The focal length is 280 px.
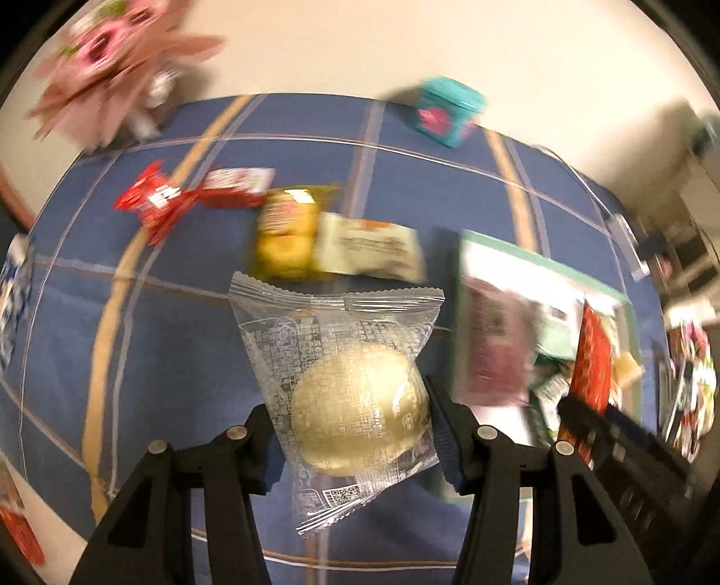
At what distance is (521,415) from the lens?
0.704 feet

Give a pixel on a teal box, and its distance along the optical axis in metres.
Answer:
(446, 110), 0.288 metres

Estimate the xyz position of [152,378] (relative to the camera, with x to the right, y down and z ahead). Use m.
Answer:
(-0.176, 0.059, 0.183)

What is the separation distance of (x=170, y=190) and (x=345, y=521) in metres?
0.345

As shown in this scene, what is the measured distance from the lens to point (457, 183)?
30.6 centimetres

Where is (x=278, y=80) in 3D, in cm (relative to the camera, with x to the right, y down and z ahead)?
(-13.8, -39.1, 33.9)

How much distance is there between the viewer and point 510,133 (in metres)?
0.388

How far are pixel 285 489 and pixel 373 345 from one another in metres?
0.153

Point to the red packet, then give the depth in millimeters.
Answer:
(594, 356), 127 millimeters

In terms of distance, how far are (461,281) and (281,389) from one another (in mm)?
186

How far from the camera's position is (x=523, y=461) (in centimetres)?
6.4

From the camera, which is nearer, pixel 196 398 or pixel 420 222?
pixel 196 398

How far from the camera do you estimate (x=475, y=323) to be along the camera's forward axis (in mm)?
213

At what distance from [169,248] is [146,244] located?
0.035 m

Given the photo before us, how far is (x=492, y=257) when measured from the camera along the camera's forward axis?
10.46 inches

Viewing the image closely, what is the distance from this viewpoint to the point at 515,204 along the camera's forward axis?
0.312 meters

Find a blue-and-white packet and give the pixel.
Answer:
(14, 288)

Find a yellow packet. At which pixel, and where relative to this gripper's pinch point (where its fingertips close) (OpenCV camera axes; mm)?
(284,239), offset (-57, -88, 70)

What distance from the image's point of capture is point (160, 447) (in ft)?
0.200

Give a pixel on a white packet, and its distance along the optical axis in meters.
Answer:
(369, 248), 0.229 meters

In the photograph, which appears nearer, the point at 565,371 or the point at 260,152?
the point at 565,371

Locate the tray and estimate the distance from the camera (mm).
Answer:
[473, 252], 266 mm

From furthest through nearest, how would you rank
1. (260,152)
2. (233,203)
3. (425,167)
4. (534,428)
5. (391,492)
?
1. (425,167)
2. (260,152)
3. (233,203)
4. (534,428)
5. (391,492)
